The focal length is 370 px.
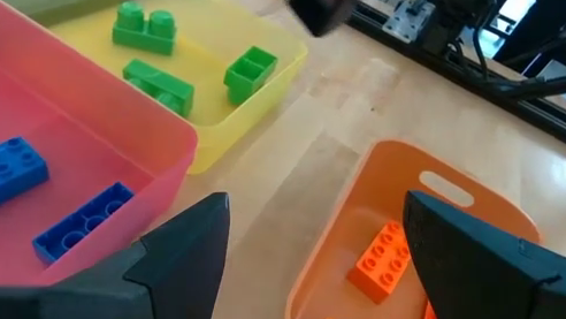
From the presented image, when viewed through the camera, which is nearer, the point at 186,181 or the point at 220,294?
the point at 220,294

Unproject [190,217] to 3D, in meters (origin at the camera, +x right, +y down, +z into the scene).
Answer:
(-0.022, 0.014, 0.088)

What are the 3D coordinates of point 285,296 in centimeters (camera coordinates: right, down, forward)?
(0.2, 9.8, 26.9)

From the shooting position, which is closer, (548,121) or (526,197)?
(526,197)

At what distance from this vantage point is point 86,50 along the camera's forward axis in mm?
376

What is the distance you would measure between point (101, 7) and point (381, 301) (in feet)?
1.397

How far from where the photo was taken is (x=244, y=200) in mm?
314

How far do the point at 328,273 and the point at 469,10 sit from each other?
455 millimetres

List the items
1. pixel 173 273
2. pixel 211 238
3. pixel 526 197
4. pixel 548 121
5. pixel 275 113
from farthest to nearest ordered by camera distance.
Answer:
1. pixel 548 121
2. pixel 526 197
3. pixel 275 113
4. pixel 211 238
5. pixel 173 273

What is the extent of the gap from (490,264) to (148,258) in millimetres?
62

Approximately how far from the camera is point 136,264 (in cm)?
6.6

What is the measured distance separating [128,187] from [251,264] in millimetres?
112

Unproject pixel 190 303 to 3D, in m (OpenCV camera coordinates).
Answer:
(-0.019, 0.030, 0.077)

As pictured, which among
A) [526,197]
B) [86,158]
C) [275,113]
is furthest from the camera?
[526,197]

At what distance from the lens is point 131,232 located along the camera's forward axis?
246 millimetres

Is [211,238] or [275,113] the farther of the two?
[275,113]

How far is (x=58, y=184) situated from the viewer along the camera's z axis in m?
0.270

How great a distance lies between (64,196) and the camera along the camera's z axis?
0.266 metres

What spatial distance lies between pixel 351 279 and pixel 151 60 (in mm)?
299

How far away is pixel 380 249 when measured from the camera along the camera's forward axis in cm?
29.4

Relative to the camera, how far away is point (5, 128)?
28.8cm

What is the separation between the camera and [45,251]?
215 millimetres

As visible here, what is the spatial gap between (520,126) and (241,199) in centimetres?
47.1
